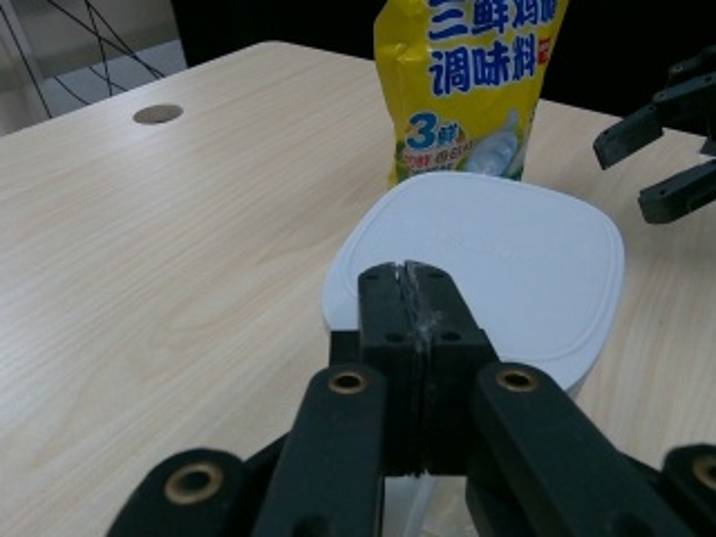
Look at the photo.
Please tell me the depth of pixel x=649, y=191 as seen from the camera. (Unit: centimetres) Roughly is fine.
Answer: ~28 cm
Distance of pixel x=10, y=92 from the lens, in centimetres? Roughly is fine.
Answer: ~133 cm
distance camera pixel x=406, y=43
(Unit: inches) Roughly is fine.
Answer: ~9 in
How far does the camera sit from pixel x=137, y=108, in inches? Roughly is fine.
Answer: ~20 in
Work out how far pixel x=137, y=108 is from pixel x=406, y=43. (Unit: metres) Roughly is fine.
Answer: ~0.39 m
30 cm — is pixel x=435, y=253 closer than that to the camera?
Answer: yep
